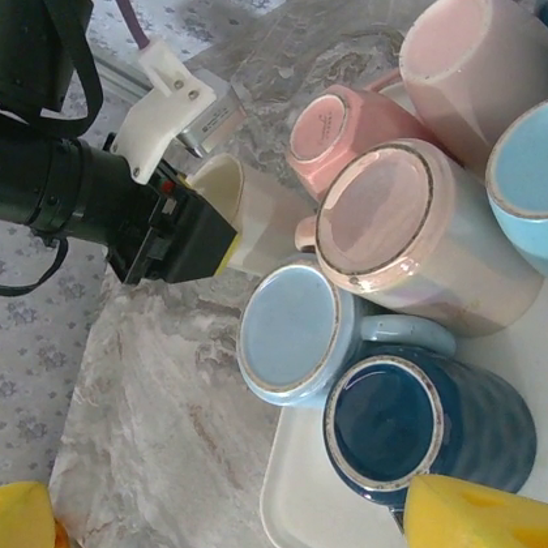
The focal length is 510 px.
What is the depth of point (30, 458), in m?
0.80
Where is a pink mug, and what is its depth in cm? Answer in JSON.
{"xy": [345, 120], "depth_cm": 30.3}
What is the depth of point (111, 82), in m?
0.83
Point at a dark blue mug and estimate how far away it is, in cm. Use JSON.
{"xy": [411, 412], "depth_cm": 25.5}
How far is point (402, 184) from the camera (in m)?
0.25
